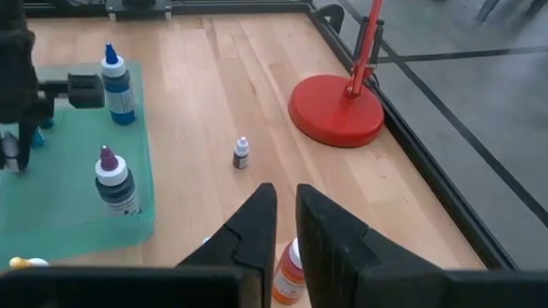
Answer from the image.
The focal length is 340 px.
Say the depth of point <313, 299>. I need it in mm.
Point <313, 299> has a depth from the camera of 89 millimetres.

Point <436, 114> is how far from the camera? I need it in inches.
The range from the camera to point <436, 114> is 86.8 inches.

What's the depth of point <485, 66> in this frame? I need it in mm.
The z-distance from the camera to point <485, 66> is 2720 millimetres.

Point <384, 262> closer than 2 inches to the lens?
no

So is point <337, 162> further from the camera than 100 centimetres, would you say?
no

